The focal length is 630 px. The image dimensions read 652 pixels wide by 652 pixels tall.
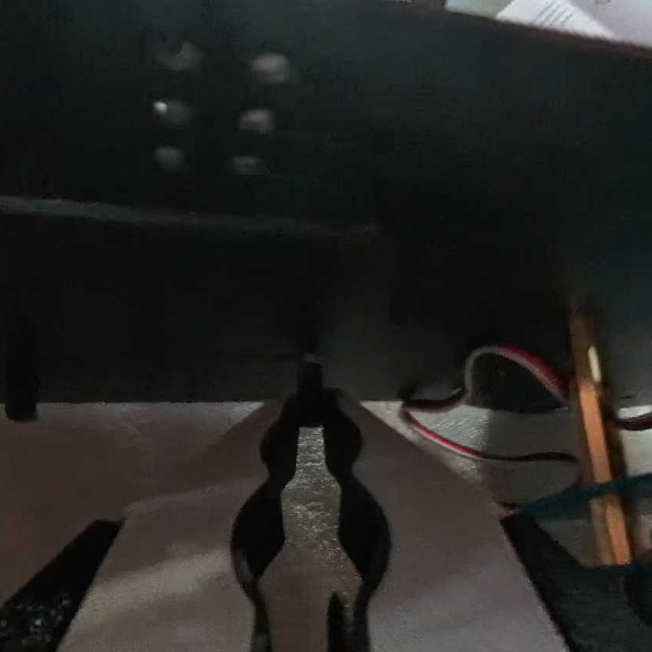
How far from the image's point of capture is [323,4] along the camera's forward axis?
0.069 metres

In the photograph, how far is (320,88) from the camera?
0.078 m

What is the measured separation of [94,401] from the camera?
16.4cm

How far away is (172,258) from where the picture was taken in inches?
4.13

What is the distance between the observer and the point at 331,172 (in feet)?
0.299

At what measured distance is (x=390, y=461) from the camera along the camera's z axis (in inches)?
4.12

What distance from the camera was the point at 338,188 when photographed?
9.5 centimetres
